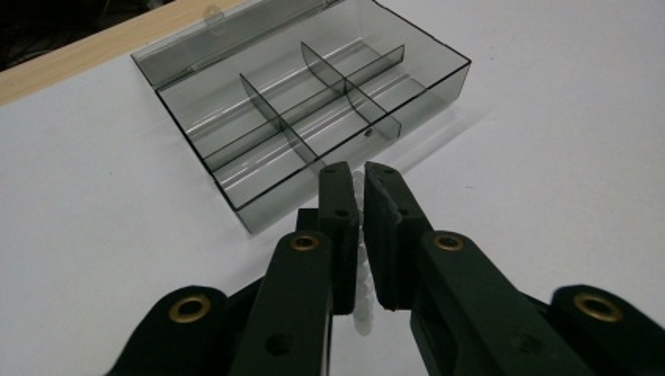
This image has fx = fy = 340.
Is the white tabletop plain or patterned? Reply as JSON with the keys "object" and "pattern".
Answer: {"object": "white tabletop", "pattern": "plain"}
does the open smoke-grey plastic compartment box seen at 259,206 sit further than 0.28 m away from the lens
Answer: No.
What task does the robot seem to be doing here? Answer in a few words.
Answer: Handling a small clear item near an open box
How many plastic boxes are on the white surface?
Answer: There is one plastic box on the white surface.
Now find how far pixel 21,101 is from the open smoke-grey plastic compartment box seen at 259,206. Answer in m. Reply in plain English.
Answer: Roughly 0.283 m in a straight line.
